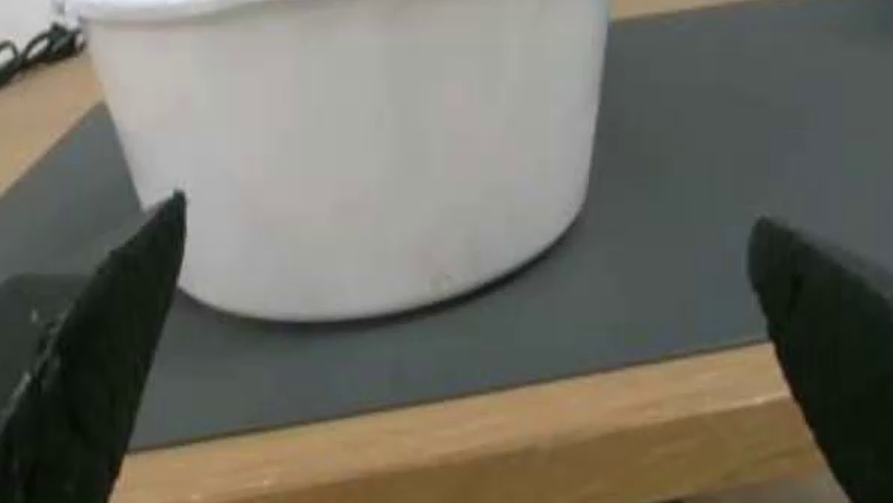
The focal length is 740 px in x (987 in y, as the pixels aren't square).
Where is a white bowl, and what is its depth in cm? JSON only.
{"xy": [360, 89], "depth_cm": 21.9}
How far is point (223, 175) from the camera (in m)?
0.236
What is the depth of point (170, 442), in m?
0.223
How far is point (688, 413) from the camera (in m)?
0.210
